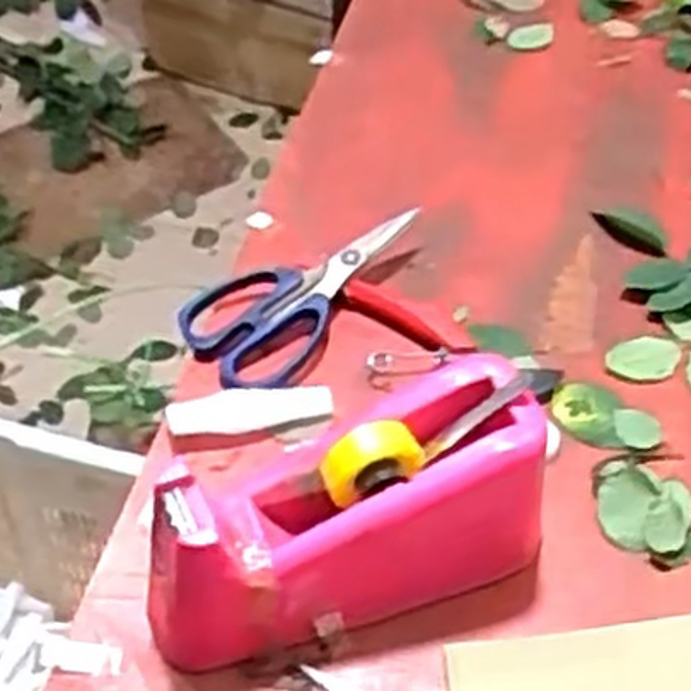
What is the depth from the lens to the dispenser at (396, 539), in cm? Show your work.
Edge pixels: (148, 579), (550, 443)
True span parallel to the image plane ≈ 21.1 cm
Span in the image = √((550 - 148)² + (579 - 443)²) = 424 px
Focal length ≈ 1200 px
Distance from the camera = focal length × true span / span in the image = 1200 × 21.1 / 424 = 59.7 cm
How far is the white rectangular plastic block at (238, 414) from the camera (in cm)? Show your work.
Edge pixels: (163, 415), (334, 408)
True span parallel to the image plane ≈ 9.7 cm
Span in the image = √((334 - 163)² + (415 - 408)²) = 171 px
Distance from the camera = focal length × true span / span in the image = 1200 × 9.7 / 171 = 68.1 cm
